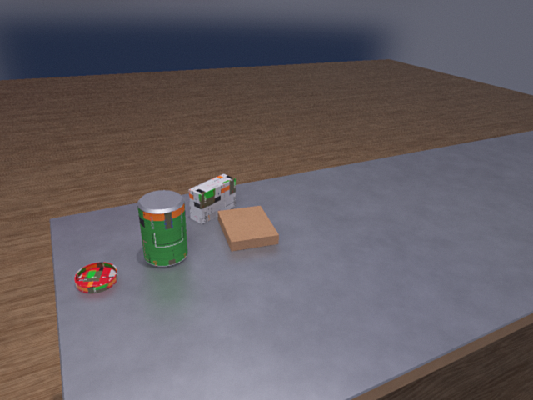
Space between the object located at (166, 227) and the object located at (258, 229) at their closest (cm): 7.4 cm
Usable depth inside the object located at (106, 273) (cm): 0.9 cm
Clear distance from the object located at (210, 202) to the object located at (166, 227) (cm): 7.7 cm
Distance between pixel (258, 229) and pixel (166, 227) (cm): 18.1 cm
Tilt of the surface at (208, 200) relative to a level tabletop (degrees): 90 degrees
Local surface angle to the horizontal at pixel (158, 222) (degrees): 90 degrees
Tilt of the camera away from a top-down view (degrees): 62 degrees
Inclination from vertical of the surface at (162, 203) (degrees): 90 degrees
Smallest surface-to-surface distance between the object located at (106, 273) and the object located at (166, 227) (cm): 4.9 cm
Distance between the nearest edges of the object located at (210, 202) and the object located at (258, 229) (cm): 1.0 cm
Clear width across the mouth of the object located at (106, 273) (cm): 5.9 cm
